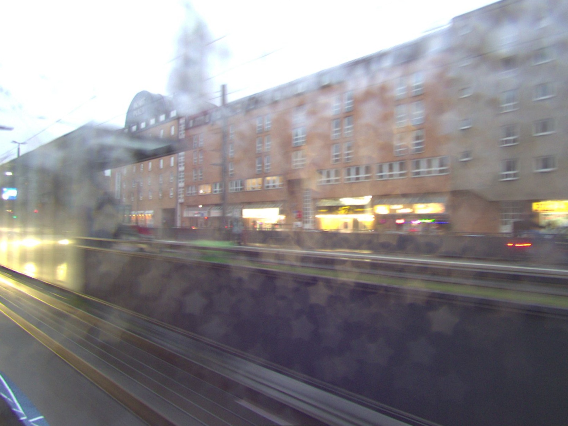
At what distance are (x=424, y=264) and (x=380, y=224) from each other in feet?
86.8

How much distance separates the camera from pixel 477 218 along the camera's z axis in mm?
30708

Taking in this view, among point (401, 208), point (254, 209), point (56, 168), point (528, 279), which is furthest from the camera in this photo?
point (254, 209)

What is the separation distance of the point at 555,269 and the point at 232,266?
9.72 m

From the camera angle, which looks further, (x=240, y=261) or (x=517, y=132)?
(x=517, y=132)

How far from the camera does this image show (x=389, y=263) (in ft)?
37.1

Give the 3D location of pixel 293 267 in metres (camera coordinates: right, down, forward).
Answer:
(0.36, 1.89, 12.58)

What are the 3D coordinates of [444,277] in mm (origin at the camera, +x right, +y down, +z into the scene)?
(4565, 1784, 9983)

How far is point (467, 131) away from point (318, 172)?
1676 centimetres

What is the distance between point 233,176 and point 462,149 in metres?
31.8

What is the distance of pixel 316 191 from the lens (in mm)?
41969

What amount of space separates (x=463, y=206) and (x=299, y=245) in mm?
20818

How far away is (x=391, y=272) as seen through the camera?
1109cm

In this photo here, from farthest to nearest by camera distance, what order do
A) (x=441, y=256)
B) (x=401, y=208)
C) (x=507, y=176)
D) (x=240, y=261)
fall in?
(x=401, y=208)
(x=507, y=176)
(x=240, y=261)
(x=441, y=256)

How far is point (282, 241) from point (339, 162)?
23.7 meters

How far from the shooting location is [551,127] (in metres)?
29.0

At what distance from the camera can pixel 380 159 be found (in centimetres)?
3643

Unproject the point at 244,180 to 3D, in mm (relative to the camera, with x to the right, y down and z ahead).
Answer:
(-5708, -4487, 50824)

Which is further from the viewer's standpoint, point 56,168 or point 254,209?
point 254,209

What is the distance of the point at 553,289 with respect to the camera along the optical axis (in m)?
9.40

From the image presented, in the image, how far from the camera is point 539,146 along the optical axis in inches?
1055

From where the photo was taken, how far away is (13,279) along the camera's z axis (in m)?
7.71

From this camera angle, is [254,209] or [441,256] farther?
[254,209]
